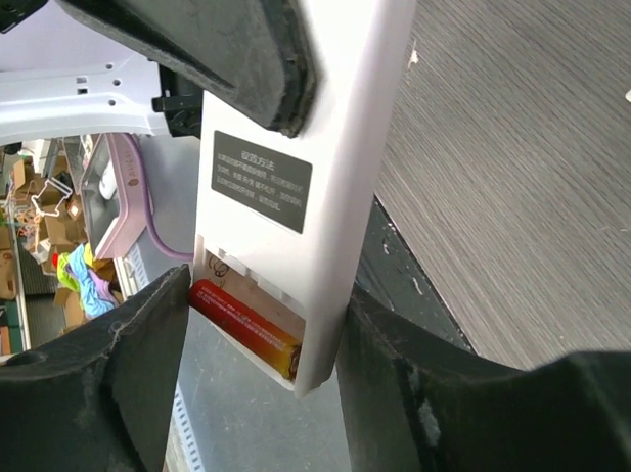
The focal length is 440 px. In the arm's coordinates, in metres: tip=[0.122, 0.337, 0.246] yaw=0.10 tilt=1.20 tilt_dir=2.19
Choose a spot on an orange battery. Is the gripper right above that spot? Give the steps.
Orange battery: at (263, 338)
Where the gripper would land: (258, 278)
Gap right in the picture ≈ 0.024 m
Gap up in the picture ≈ -0.014 m
Picture right, in the arm's axes = (cos(yaw), sin(yaw)) = (cos(0.10), sin(0.10)) = (0.995, 0.100)
Picture up, in the arm's axes = (-sin(yaw), cos(yaw)) = (-0.100, 0.995)
Move = gap right · picture right + gap up · picture up = 0.024 · (0.995, 0.100) + (-0.014) · (-0.100, 0.995) = (0.025, -0.012) m
New position = tip + move = (0.122, 0.337) + (0.025, -0.012) = (0.147, 0.325) m
Distance to move = √(0.025² + (-0.012)²) = 0.028 m
Lined up (within 0.02 m)? 0.028 ≥ 0.02, so no
